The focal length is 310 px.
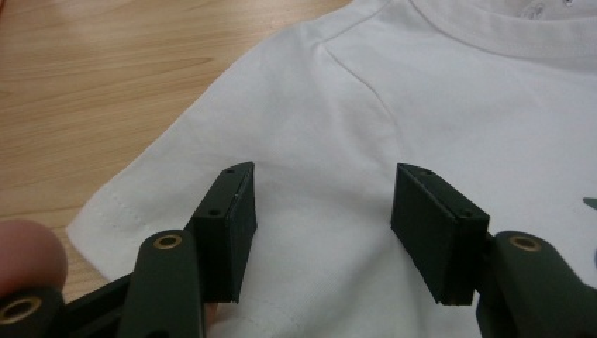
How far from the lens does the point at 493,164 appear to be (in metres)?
0.11

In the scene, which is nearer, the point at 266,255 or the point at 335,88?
the point at 266,255

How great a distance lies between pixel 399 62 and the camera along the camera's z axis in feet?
0.48

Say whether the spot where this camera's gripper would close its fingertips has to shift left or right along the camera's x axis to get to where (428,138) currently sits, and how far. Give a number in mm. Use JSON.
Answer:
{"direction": "right", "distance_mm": 39}

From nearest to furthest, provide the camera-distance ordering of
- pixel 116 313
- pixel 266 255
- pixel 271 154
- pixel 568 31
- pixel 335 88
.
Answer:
pixel 116 313, pixel 266 255, pixel 271 154, pixel 335 88, pixel 568 31

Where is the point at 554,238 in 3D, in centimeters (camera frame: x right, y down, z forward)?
(7.7, 2.1, 9.2)

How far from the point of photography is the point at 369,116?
122 mm

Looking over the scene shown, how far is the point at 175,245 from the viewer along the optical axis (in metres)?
0.07

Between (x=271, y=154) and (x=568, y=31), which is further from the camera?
(x=568, y=31)

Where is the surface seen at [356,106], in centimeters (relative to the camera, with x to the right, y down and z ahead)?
(2.4, -2.6, 12.6)

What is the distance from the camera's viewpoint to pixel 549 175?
105 millimetres

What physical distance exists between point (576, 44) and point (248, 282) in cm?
19.4

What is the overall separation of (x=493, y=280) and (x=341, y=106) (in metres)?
0.08

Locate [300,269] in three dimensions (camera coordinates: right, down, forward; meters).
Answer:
(0.001, 0.029, 0.088)

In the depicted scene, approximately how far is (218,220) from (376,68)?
0.11m

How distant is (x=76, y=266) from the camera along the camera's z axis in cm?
9.9

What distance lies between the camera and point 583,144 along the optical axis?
0.13m

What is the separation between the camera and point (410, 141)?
0.372 feet

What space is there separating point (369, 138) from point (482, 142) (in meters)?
0.04

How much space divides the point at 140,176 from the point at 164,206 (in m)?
0.01

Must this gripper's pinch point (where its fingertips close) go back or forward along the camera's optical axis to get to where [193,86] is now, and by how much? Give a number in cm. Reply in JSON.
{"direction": "forward", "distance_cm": 3.2}

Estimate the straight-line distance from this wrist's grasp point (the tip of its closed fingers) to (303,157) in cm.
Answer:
1.5

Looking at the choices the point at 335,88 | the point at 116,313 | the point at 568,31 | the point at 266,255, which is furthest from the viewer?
the point at 568,31

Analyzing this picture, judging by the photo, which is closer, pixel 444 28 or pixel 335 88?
pixel 335 88

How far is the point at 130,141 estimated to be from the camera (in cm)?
12.9

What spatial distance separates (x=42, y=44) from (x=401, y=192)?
193 millimetres

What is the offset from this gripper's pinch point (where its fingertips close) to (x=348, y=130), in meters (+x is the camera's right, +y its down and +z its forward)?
(0.010, -0.022, 0.004)
